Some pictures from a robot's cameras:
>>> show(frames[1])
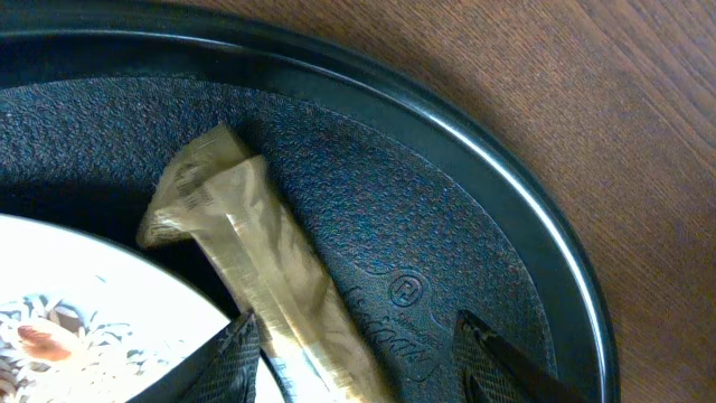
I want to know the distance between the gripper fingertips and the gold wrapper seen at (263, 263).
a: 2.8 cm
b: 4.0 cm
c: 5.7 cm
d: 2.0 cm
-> b
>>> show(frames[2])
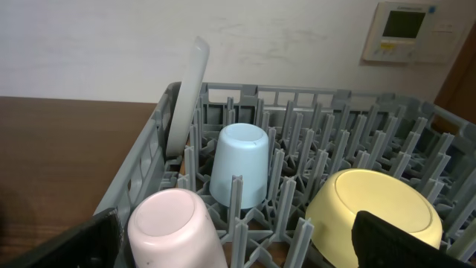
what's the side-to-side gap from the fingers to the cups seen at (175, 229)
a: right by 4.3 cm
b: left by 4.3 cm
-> b
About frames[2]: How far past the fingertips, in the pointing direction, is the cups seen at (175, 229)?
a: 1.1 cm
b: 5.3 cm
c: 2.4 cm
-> b
